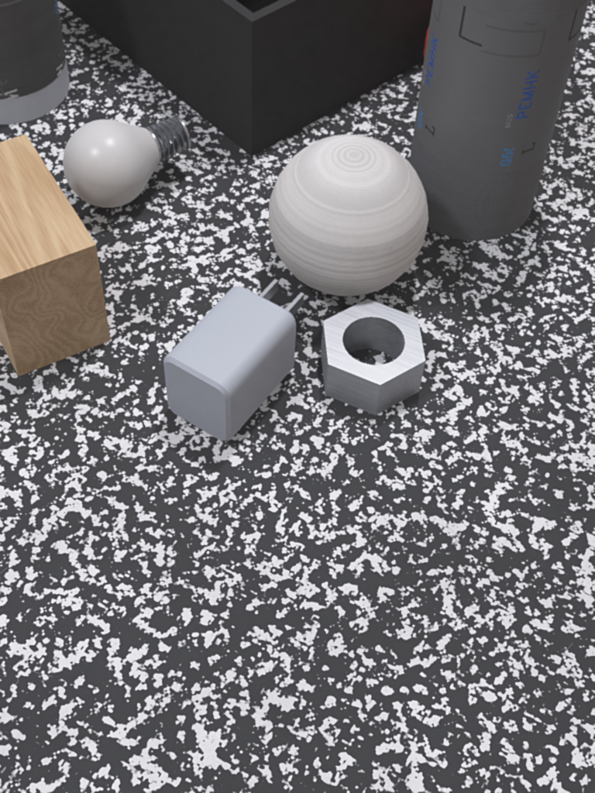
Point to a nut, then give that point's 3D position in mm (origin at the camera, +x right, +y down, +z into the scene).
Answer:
(378, 335), at (33, -25, 463)

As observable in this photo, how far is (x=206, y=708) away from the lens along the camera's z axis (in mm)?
375

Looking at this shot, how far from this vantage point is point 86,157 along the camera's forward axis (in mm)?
486

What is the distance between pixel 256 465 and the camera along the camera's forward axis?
17.09 inches

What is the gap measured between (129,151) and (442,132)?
0.445 ft

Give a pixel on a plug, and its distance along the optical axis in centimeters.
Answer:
(232,360), 41.9 centimeters

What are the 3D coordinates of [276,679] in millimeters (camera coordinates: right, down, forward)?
(-7, 96, 382)

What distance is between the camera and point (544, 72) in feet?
1.447

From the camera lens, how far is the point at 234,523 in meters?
0.418

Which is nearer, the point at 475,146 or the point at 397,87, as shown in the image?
the point at 475,146

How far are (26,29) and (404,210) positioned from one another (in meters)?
0.203

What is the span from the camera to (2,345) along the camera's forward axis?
1.522 ft

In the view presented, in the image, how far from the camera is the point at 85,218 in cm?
51.1

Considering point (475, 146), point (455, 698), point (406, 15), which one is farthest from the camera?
point (406, 15)

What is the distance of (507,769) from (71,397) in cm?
21.7

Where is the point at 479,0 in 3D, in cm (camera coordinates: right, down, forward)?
(6.8, -14.7, 41.8)

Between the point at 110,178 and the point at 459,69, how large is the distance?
6.13 inches

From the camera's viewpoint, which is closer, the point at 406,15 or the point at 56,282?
the point at 56,282

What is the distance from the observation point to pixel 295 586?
40.3cm
